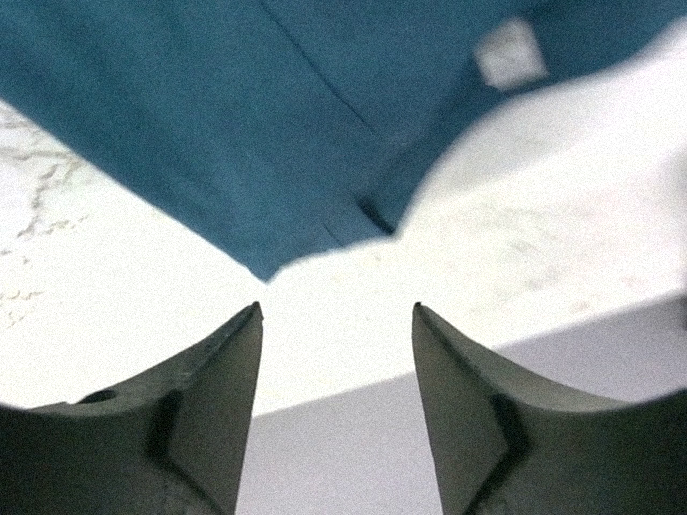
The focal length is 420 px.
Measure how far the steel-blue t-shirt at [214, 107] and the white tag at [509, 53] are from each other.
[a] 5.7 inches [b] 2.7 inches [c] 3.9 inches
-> c
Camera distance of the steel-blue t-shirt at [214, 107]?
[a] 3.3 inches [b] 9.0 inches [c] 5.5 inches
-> c
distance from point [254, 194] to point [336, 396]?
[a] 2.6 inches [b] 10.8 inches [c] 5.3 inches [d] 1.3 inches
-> b
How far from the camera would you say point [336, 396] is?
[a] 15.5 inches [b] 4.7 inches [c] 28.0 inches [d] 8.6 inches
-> a
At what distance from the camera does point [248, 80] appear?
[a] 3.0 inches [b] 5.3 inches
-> b
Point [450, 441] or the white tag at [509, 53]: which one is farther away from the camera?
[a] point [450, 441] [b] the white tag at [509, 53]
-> b
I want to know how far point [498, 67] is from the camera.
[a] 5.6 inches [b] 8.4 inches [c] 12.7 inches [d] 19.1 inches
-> a
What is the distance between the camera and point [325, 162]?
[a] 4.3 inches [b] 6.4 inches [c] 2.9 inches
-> b
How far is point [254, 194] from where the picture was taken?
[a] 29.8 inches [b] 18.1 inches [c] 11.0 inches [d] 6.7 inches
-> d
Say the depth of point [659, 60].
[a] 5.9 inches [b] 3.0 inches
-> a
